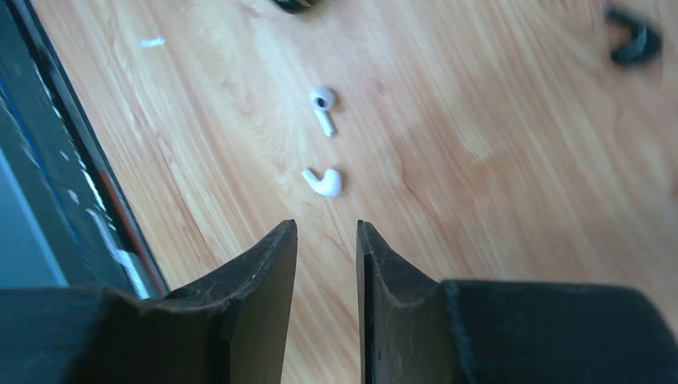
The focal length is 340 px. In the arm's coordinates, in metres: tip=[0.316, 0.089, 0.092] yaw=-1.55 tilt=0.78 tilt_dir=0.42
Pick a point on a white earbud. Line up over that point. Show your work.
White earbud: at (325, 187)
Spot straight below the gripper: (374, 196)
Offset right in the image ≈ -0.032 m
Offset up in the image ≈ 0.005 m
Image right, in the arm's axes = (cos(yaw), sin(yaw)) = (cos(-1.55), sin(-1.55)) = (0.021, -1.000)
Image up, in the arm's axes = (-sin(yaw), cos(yaw)) = (1.000, 0.021)
Move = offset right × image right + offset up × image up = -0.032 × (0.021, -1.000) + 0.005 × (1.000, 0.021) = (0.004, 0.032) m
Goal = tip + move = (0.316, 0.089) + (0.004, 0.032) = (0.320, 0.121) m
Length of the move = √(0.004² + 0.032²) = 0.032 m
Lined up already (within 0.02 m)? 0.032 ≥ 0.02, so no
